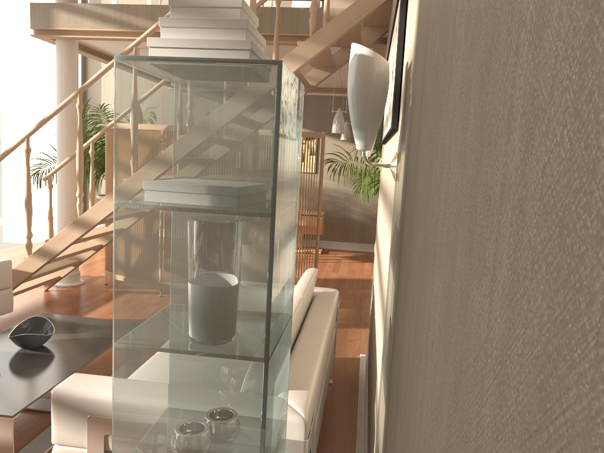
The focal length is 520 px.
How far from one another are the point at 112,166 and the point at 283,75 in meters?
4.48

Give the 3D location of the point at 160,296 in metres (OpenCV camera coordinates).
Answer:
(-0.31, 0.16, 1.15)

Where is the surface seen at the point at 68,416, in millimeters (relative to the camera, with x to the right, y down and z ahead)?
(-797, 650, 1787)

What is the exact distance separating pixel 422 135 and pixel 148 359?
774 millimetres

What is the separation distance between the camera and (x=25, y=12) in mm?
6955

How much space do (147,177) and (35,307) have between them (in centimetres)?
404

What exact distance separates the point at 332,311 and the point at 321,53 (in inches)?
78.9

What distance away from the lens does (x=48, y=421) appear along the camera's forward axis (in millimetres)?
2682

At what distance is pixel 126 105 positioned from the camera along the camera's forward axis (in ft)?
3.64

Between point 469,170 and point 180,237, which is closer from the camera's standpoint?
point 469,170

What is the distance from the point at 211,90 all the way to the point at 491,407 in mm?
918

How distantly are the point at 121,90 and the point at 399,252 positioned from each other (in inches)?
27.6

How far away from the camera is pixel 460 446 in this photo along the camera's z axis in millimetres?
388

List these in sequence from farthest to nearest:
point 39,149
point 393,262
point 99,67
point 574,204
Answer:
point 99,67
point 39,149
point 393,262
point 574,204

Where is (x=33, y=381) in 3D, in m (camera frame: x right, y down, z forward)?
(-1.26, 0.73, 2.45)

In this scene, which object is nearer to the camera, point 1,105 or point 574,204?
point 574,204

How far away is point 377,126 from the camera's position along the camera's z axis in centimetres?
137

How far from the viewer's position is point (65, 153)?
16.8 feet

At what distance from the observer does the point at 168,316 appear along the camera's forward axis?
1.16 metres

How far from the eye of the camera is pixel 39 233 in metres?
7.60

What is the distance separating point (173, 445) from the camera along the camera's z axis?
1195mm

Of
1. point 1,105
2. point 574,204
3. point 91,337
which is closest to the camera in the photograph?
point 574,204

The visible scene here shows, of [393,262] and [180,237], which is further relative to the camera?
[393,262]
